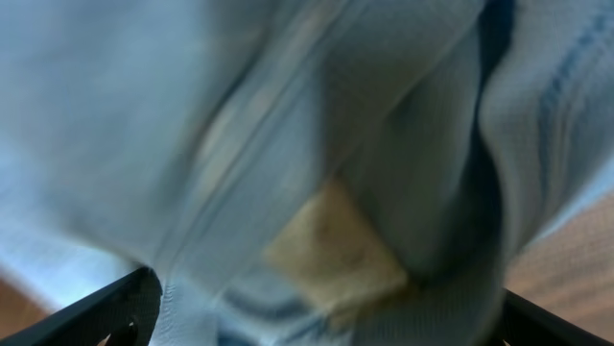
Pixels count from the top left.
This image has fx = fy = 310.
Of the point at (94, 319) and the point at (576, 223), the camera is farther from the point at (576, 223).
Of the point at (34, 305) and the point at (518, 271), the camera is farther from the point at (34, 305).
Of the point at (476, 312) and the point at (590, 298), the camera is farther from the point at (590, 298).
